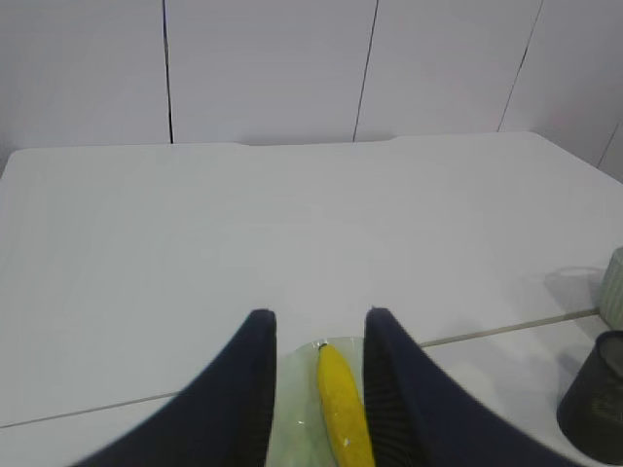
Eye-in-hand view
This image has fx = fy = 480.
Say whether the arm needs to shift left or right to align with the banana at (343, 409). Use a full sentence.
Relative to my fingers, the banana at (343, 409) is on my right.

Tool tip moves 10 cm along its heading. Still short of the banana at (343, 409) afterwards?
yes

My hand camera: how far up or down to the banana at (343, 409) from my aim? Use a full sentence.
The TCP, moving up or down in the tool frame to center on the banana at (343, 409), needs to go 25.3 cm down.

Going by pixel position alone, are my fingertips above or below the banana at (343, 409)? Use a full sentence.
The fingertips appear above the banana at (343, 409) in the picture.

